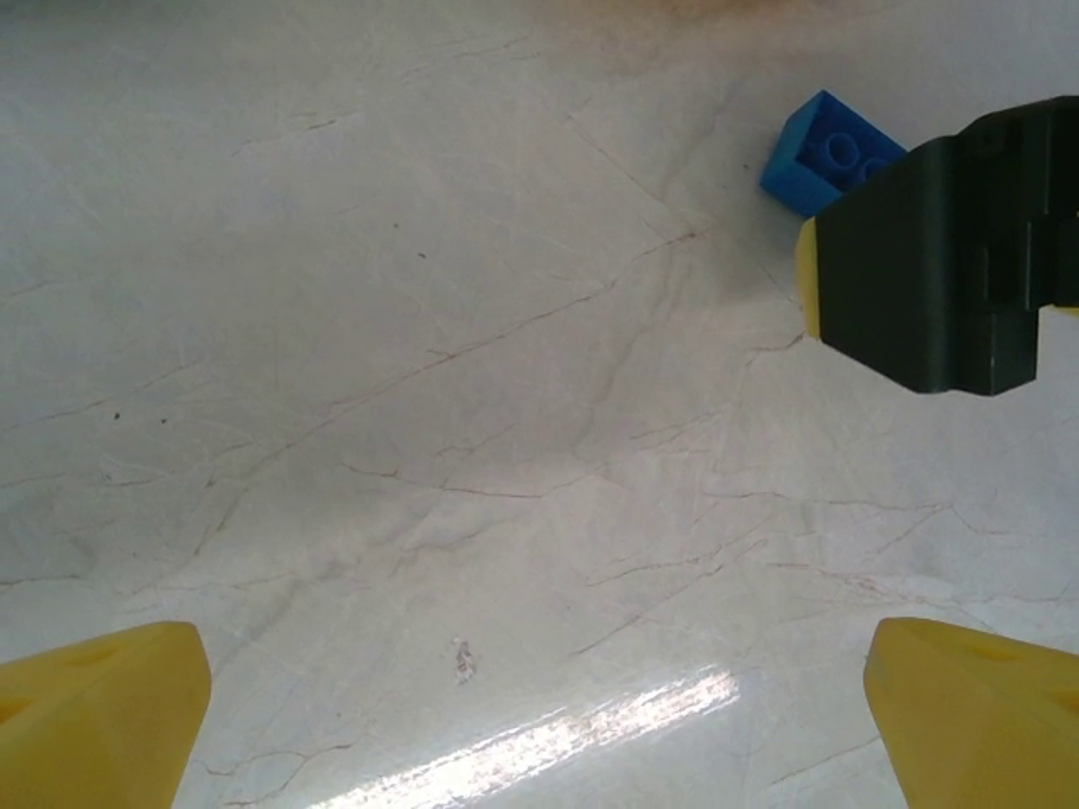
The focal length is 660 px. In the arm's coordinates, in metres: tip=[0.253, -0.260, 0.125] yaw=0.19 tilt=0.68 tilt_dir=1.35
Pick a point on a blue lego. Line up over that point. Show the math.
Blue lego: pixel (830, 150)
Where the gripper would land: (421, 582)
Gap right in the image ≈ 0.133 m
Gap up in the image ≈ 0.141 m
Image right, in the arm's axes = (cos(yaw), sin(yaw)) = (cos(0.19), sin(0.19)) = (0.982, 0.189)
Image up, in the arm's axes = (-sin(yaw), cos(yaw)) = (-0.189, 0.982)
Move = gap right × image right + gap up × image up = 0.133 × (0.982, 0.189) + 0.141 × (-0.189, 0.982) = (0.104, 0.164) m
Goal = tip + move = (0.253, -0.260) + (0.104, 0.164) = (0.357, -0.096) m
Distance to move = √(0.104² + 0.164²) = 0.194 m
Lined up before the move (within 0.02 m)? 0.194 ≥ 0.02, so no
